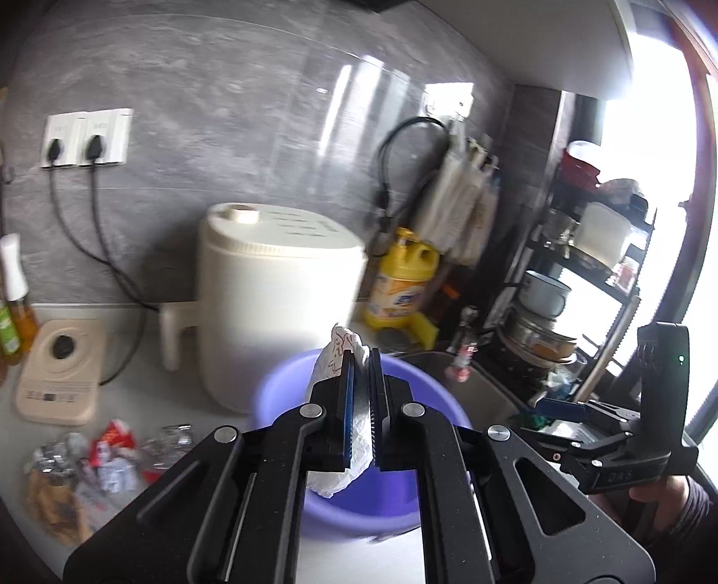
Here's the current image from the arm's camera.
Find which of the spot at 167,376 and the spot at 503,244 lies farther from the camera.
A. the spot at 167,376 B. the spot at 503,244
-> B
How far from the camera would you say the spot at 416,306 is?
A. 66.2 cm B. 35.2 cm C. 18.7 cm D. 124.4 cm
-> A
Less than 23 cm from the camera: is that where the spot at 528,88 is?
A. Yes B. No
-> B
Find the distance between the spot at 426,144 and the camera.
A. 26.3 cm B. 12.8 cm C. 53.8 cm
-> C
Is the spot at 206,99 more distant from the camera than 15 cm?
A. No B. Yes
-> B
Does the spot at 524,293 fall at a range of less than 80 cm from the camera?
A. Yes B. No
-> A
